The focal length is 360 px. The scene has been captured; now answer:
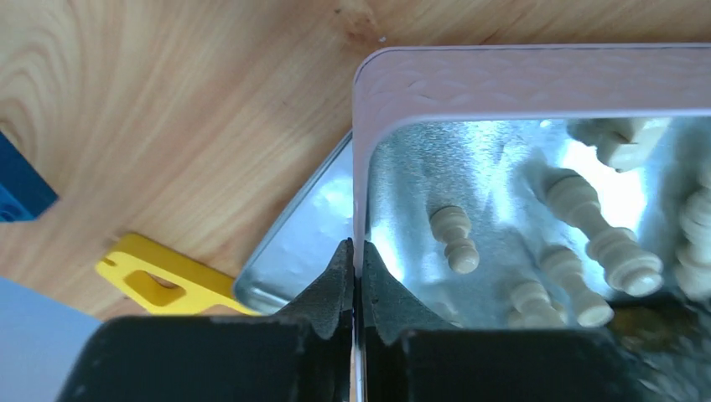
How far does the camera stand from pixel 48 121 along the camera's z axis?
178 mm

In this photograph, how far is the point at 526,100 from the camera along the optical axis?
0.334 ft

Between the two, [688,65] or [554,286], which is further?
[554,286]

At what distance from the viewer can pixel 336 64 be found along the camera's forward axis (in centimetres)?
15.1

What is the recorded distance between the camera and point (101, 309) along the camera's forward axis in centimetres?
29.2

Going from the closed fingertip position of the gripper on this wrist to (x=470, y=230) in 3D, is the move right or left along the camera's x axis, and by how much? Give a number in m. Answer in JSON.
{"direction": "right", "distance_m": 0.053}

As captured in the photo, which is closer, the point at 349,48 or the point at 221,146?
the point at 349,48

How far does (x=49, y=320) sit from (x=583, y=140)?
1.316 feet

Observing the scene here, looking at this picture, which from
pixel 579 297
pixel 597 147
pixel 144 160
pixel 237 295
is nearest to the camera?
pixel 597 147

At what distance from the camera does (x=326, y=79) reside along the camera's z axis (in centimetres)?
15.6

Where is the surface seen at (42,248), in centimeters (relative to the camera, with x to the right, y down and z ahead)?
(-21.8, 3.0, 24.5)

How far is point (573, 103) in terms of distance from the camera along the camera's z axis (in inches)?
3.94

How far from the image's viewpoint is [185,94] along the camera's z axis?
0.539 feet

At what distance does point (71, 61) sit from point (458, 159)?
17.3cm

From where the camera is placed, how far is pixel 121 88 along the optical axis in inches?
6.46

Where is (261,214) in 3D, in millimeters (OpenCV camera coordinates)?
(-58, 6, 210)

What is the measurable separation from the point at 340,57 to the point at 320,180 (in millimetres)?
63

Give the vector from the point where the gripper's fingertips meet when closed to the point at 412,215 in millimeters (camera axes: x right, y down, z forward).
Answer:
(24, -12, 16)

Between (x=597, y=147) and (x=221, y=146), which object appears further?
(x=221, y=146)

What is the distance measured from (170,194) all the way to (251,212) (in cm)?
4.6

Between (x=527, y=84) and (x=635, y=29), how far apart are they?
0.064 meters

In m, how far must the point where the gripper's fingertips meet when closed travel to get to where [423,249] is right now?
0.043

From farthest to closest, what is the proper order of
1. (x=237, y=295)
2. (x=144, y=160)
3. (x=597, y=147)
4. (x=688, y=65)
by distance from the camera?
(x=237, y=295)
(x=144, y=160)
(x=597, y=147)
(x=688, y=65)

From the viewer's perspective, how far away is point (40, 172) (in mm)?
200

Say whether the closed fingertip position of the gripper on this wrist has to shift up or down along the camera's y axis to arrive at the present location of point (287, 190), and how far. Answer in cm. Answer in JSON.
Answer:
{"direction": "up", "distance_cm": 2.5}

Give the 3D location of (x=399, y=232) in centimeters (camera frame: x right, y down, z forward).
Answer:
(1.8, 1.3, 17.1)

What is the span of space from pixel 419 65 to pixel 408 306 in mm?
83
